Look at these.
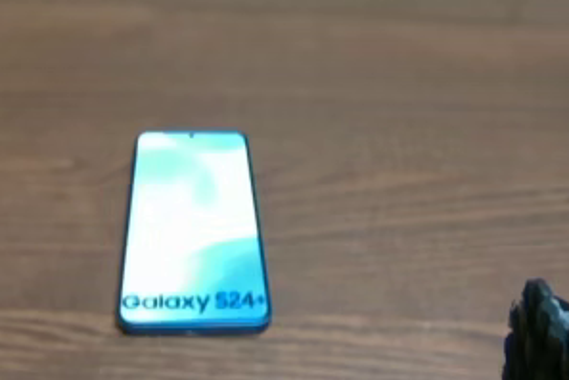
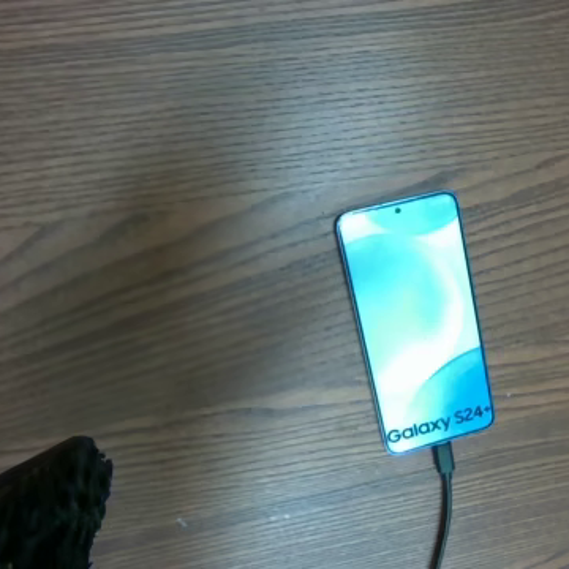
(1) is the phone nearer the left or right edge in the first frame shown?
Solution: left
